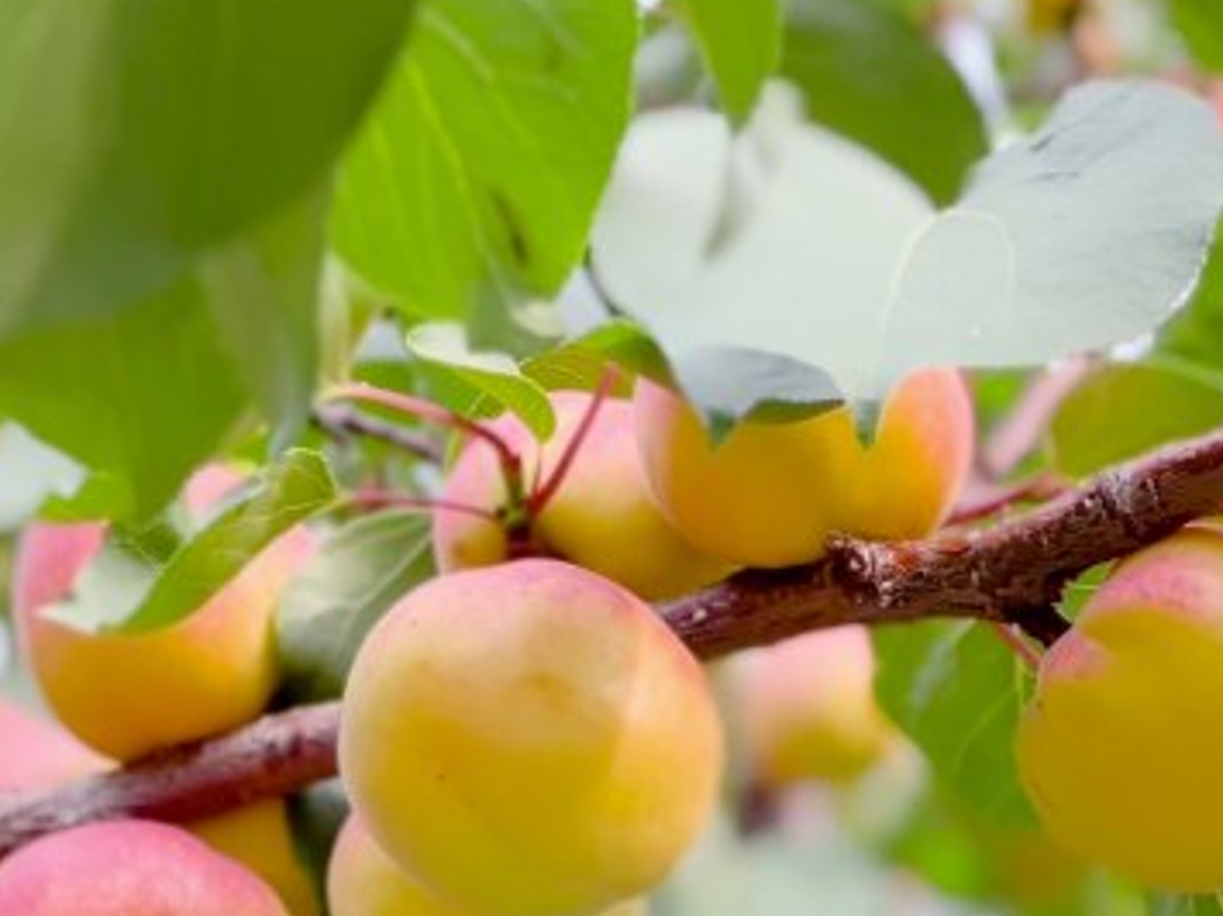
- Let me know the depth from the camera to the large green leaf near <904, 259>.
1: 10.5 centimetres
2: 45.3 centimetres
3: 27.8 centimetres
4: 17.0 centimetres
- 2
